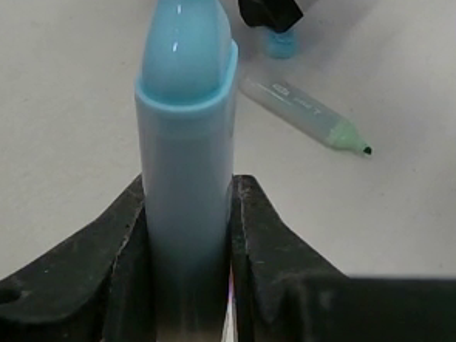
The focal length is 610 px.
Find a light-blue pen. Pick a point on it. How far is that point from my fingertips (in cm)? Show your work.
Where the fingertips would meet: at (198, 187), depth ≈ 14.9 cm
Light-blue pen: at (186, 85), depth ≈ 8.5 cm
Forward = object depth - fingertip depth = 8.5 - 14.9 = -6.4 cm
Right of the fingertips ≈ 0.1 cm
Down from the fingertips ≈ -2.1 cm
Total distance = √(forward² + right² + down²) = √((-6.4)² + 0.1² + (-2.1)²) = 6.7 cm
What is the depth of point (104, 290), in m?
0.078
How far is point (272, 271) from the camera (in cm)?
8.6
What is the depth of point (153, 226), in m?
0.104
